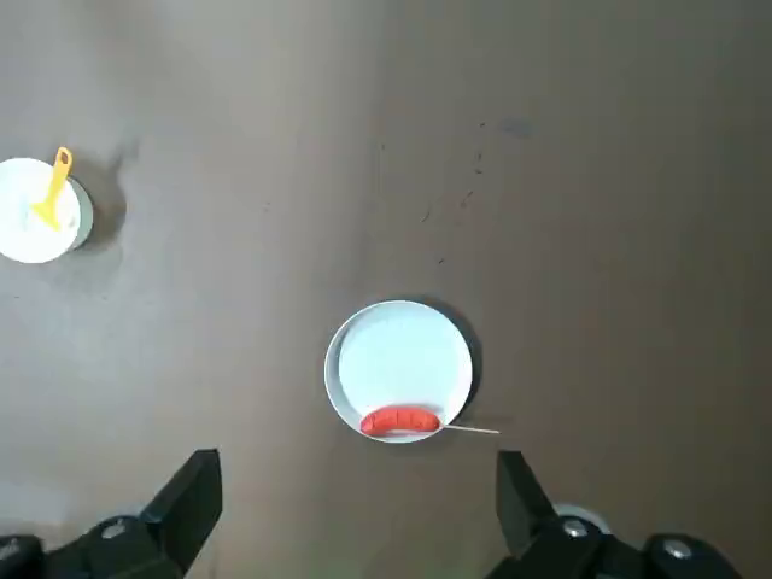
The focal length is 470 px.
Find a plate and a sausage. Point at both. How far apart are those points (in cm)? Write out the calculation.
Plate: at (398, 352), depth ≈ 59.3 cm
Sausage: at (387, 419), depth ≈ 58.1 cm
Gap across the image ≈ 8.2 cm
Depth gap = 59.3 - 58.1 = 1.2 cm
Straight-line distance = sqrt(gap across the image^2 + depth gap^2) = sqrt(8.2^2 + 1.2^2) = 8.3 cm
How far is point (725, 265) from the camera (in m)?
0.582
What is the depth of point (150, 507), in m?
0.108
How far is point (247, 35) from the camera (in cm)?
55.0
